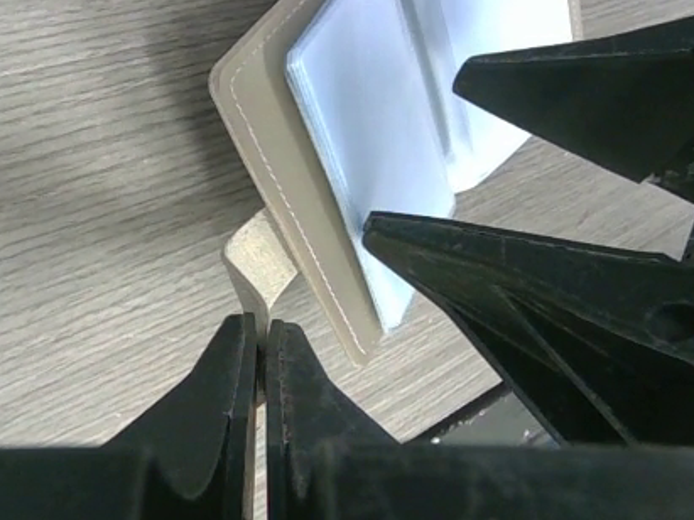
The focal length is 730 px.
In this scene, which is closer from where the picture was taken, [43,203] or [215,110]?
[43,203]

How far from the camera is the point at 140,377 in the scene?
0.675 ft

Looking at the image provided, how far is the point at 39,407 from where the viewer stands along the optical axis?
0.19 m

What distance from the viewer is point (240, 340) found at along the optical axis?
0.13 meters

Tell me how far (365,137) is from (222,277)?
0.191 ft

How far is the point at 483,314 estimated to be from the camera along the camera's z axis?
0.18 metres

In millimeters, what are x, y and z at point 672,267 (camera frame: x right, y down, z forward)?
(59, 1, 141)

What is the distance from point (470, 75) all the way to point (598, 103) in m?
0.04

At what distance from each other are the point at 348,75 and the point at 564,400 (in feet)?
0.32

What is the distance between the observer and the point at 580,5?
10.91 inches

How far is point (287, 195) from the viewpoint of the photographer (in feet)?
0.61

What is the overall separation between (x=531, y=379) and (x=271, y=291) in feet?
0.23

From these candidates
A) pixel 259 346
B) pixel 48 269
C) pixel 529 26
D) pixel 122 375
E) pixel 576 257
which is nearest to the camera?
pixel 259 346

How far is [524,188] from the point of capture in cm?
30.4

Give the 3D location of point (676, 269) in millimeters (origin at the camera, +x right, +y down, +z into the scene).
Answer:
(60, 2, 140)

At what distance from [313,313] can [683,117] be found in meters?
0.12

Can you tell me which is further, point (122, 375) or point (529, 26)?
point (529, 26)

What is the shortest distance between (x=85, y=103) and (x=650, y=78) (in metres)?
0.14

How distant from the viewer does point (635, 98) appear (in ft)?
0.62

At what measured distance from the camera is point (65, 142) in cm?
16.4

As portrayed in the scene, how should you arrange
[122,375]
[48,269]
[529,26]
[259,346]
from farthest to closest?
[529,26] → [122,375] → [48,269] → [259,346]

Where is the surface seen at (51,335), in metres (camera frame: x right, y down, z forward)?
(-0.076, 0.019, 0.181)

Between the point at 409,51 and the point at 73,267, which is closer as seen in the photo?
the point at 73,267
